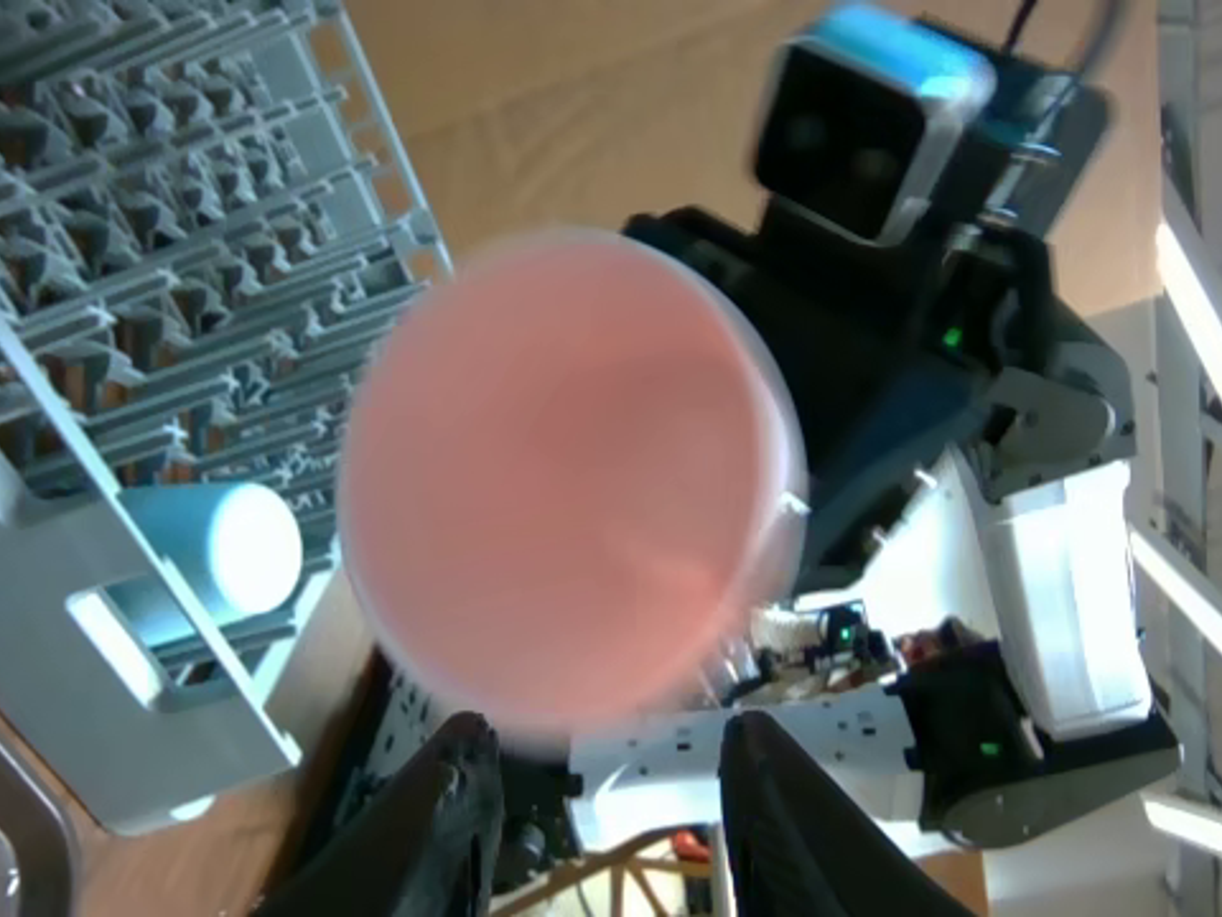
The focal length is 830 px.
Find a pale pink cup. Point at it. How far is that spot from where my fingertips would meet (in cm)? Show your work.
Where the fingertips would meet: at (593, 753), depth ≈ 9.5 cm
Pale pink cup: at (576, 462), depth ≈ 11.5 cm
Ahead = object depth - fingertip depth = 11.5 - 9.5 = 2.0 cm
Right of the fingertips ≈ -0.2 cm
Down from the fingertips ≈ -3.3 cm
Distance = √(ahead² + right² + down²) = √(2.0² + (-0.2)² + (-3.3)²) = 3.9 cm
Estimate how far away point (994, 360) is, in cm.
28.1
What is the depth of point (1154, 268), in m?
0.884
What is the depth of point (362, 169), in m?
0.695
